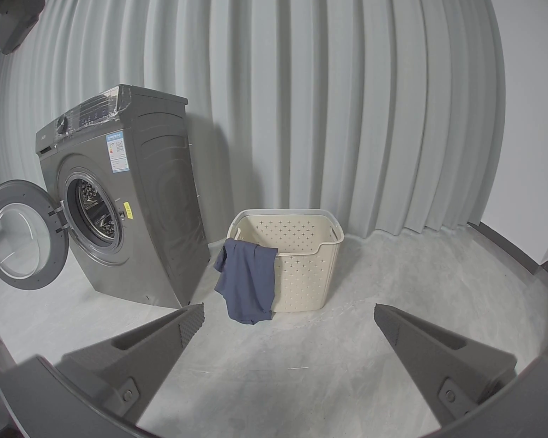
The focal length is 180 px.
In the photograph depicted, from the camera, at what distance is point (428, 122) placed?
78.6 cm

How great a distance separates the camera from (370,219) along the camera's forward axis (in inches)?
42.76

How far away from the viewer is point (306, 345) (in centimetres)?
57.4

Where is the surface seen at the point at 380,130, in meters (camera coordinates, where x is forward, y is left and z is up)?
(0.844, -0.577, 0.486)

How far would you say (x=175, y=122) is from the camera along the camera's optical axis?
24.69 inches

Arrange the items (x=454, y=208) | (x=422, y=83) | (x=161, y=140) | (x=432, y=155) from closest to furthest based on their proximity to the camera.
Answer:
(x=161, y=140) → (x=422, y=83) → (x=432, y=155) → (x=454, y=208)

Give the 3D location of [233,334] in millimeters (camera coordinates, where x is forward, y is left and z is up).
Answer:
(624, 159, -441)

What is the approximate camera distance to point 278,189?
3.298 ft

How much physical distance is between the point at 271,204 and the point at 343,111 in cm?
64.1

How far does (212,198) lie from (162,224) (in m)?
0.482

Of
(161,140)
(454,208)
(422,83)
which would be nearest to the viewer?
(161,140)

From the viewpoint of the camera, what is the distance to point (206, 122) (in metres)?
0.874

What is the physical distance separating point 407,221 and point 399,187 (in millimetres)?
316

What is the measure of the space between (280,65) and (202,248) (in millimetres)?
994

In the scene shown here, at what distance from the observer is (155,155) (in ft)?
1.734

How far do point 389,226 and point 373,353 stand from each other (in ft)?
2.963

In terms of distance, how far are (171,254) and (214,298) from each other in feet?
0.965

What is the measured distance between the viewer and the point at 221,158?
953mm

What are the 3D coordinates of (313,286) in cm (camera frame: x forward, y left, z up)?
(63.1, -14.0, -24.5)

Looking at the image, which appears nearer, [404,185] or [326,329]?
[326,329]

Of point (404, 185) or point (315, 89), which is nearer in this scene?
point (315, 89)

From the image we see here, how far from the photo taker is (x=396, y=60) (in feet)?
2.188
